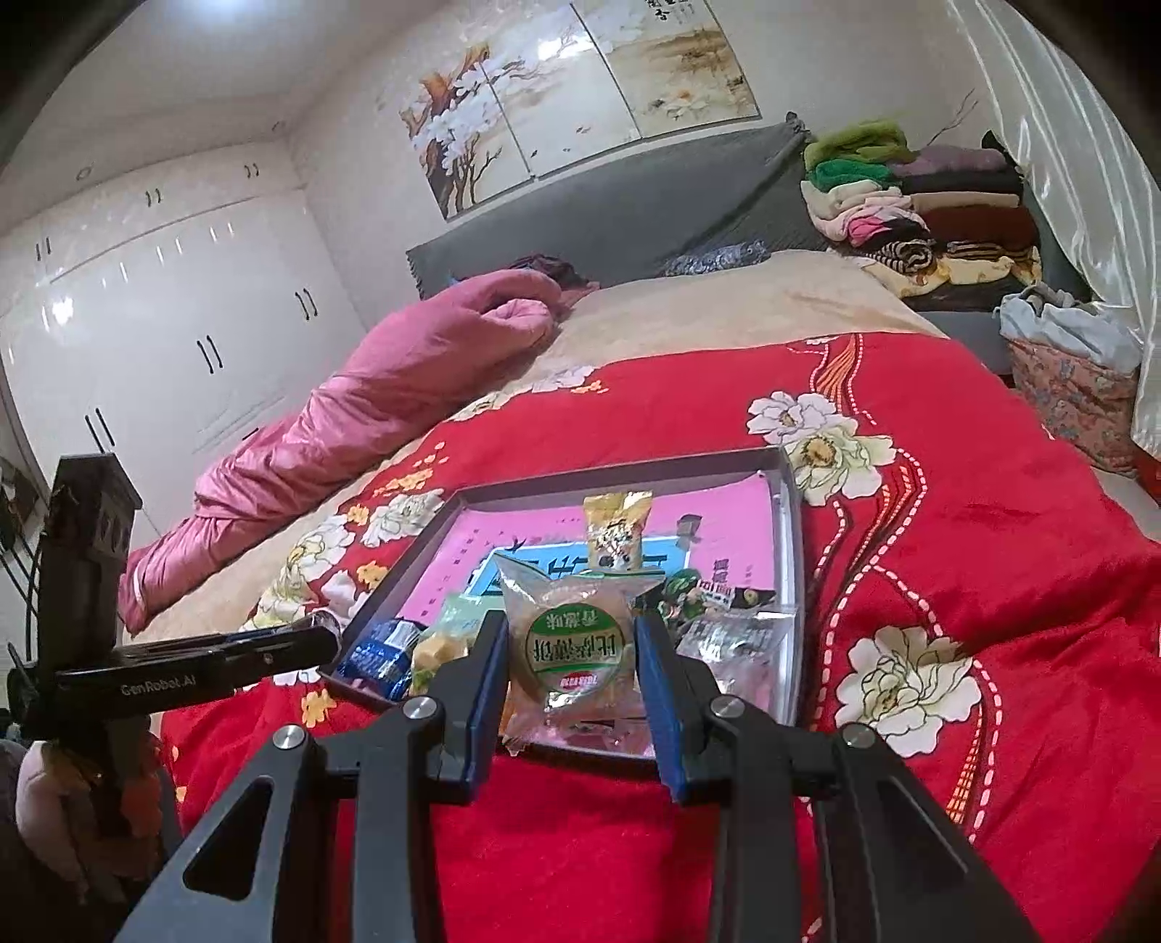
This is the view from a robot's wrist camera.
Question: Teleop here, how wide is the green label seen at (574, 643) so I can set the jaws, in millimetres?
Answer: 23 millimetres.

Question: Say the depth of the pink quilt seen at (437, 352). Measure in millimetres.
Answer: 810 millimetres.

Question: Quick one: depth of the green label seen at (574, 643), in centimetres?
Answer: 10 centimetres.

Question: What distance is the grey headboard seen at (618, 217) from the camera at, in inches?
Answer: 68 inches.

